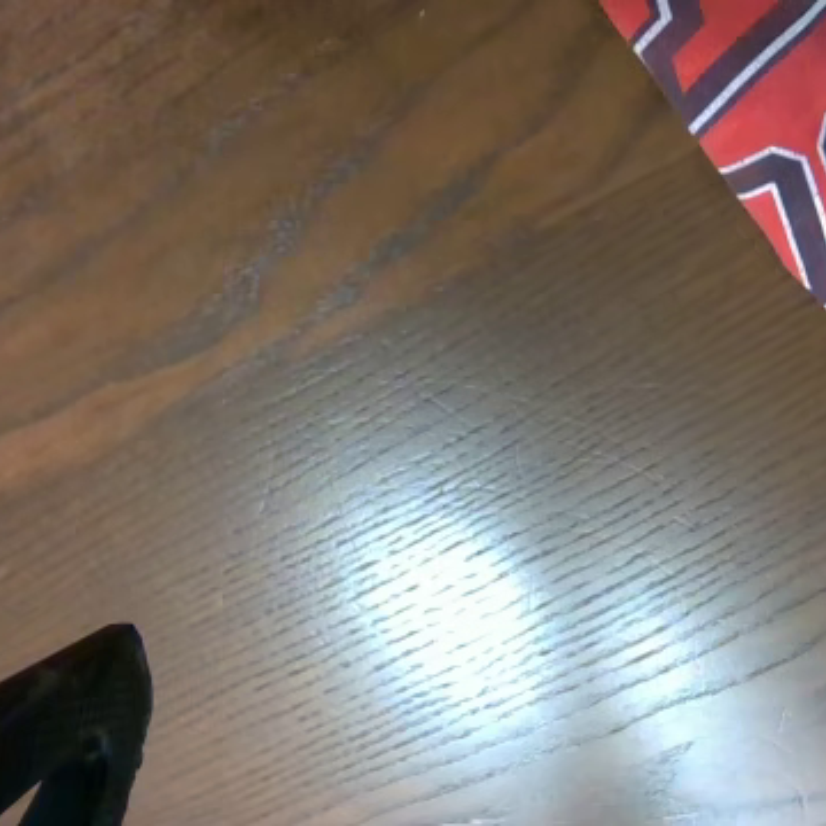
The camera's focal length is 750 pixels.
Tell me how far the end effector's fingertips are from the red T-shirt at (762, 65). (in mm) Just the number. 157
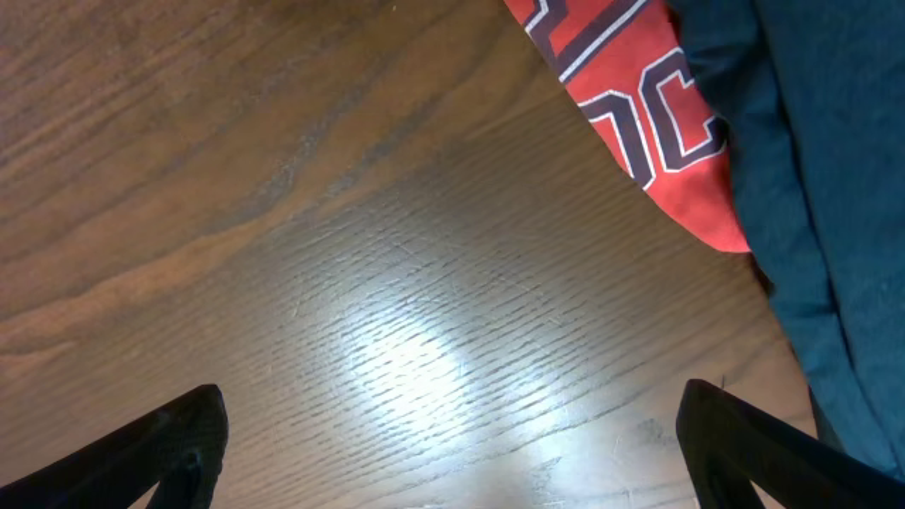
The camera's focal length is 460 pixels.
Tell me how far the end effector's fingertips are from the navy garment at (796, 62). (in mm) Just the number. 167
